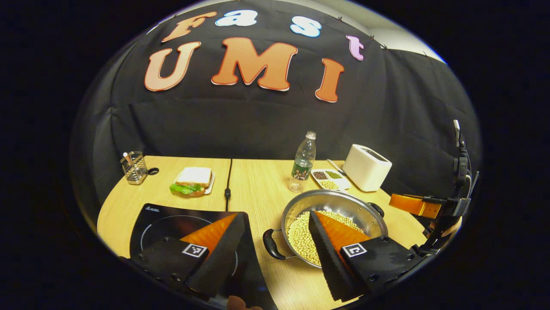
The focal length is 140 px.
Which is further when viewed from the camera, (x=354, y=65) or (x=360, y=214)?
(x=354, y=65)

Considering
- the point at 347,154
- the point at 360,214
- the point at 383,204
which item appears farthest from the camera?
the point at 347,154

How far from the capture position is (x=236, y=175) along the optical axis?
445 mm

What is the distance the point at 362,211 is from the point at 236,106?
0.624 meters

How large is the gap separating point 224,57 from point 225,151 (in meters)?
0.510

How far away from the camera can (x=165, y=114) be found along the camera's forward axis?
46.5 centimetres

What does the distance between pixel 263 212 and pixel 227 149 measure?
1.411 feet

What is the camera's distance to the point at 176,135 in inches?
20.93

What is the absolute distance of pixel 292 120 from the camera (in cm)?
64.3

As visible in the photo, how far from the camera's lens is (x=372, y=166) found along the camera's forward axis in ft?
1.299

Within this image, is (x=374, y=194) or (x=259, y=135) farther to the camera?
(x=259, y=135)

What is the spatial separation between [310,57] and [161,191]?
2.848 ft

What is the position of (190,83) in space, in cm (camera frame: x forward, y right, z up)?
(43.4, -36.7, 36.2)

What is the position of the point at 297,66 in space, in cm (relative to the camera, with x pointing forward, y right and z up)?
(50.1, 10.4, 47.4)

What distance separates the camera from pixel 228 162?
53.5 centimetres

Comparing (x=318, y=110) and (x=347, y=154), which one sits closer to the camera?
(x=318, y=110)

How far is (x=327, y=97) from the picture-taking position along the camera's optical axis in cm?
61.8

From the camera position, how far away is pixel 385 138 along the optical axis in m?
0.733

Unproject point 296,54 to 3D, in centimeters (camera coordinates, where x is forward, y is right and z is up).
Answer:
(46.5, 10.0, 53.8)

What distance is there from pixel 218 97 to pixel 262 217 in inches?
21.13

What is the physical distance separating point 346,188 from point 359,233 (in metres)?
0.401

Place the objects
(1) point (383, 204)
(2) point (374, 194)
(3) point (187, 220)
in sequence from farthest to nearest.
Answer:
1. (2) point (374, 194)
2. (1) point (383, 204)
3. (3) point (187, 220)

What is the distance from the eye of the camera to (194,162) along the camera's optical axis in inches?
19.76
